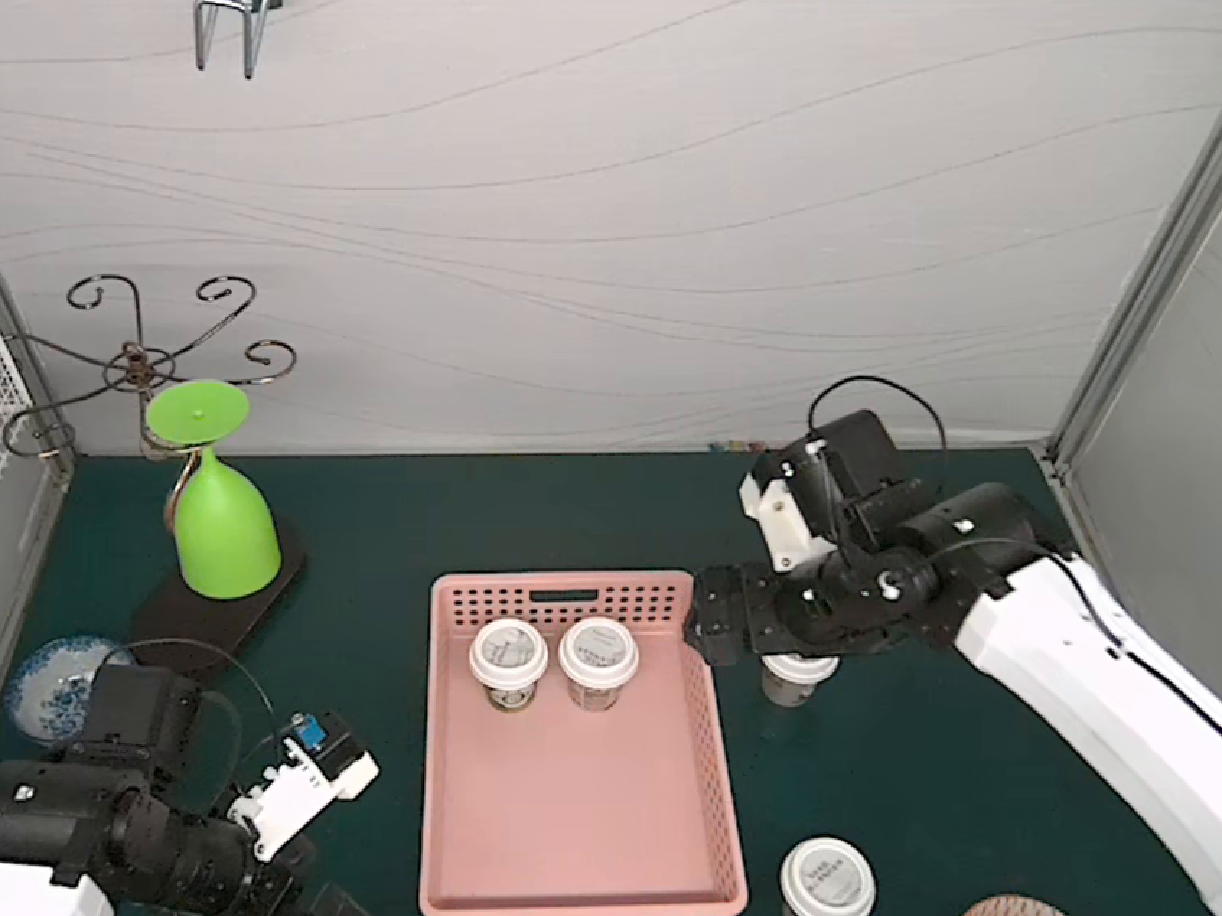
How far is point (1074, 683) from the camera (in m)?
0.50
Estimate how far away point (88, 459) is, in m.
1.26
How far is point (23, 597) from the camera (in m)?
1.16
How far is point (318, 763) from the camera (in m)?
0.65
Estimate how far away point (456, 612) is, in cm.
104.4
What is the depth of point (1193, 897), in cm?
48.0
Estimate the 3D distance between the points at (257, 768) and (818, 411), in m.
0.40
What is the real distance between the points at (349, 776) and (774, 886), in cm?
37.6
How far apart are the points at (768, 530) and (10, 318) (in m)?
0.83
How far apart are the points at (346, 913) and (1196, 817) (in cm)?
45.1
